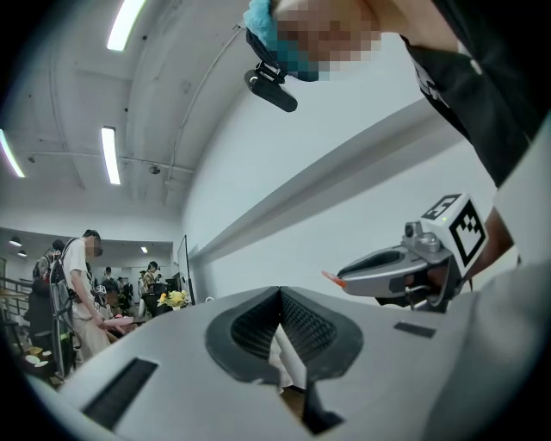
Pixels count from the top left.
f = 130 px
Of the two, pixel (x=198, y=240) and pixel (x=166, y=271), the farther is pixel (x=166, y=271).
The depth of pixel (x=202, y=160) is 1.8 meters.
From pixel (x=275, y=199) to pixel (x=198, y=240) it is 1.4 meters.
